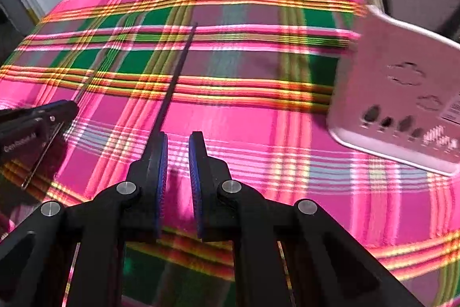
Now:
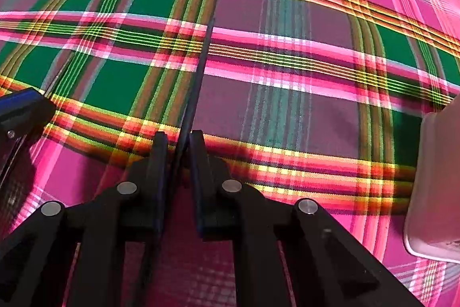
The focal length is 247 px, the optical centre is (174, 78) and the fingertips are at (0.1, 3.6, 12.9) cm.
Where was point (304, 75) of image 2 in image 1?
[241, 42]
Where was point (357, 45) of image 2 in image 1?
[282, 22]
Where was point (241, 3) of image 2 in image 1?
[208, 11]
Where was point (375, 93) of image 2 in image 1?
[294, 46]
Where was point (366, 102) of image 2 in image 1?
[286, 51]
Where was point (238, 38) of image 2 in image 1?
[205, 30]
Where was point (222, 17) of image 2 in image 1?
[196, 20]
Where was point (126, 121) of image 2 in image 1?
[137, 83]
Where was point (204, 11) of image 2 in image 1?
[185, 18]
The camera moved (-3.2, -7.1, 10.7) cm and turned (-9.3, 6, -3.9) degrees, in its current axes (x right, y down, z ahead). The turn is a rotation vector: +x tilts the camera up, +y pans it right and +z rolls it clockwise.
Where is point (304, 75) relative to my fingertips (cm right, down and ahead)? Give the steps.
Match in image 1: (241, 42)
Lens distortion: too large to triangulate
Depth by eye ≈ 13.5 cm
Right of the camera ≈ 7.9 cm
Down from the camera ≈ -0.1 cm
Offset = (right, down, depth) - fingertips = (7.9, -0.1, 13.5) - (0.1, 3.6, 12.9) = (7.8, -3.7, 0.6) cm
If I closed now, would that point be between the fingertips? no
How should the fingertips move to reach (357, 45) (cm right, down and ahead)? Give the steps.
Match in image 1: (282, 22)
Lens distortion: too large to triangulate
Depth by eye ≈ 13.9 cm
Right of the camera ≈ 12.9 cm
Down from the camera ≈ -2.3 cm
Offset = (right, down, depth) - fingertips = (12.9, -2.3, 13.9) - (0.1, 3.6, 12.9) = (12.8, -5.9, 1.0) cm
If I closed now, would that point be between the fingertips? no
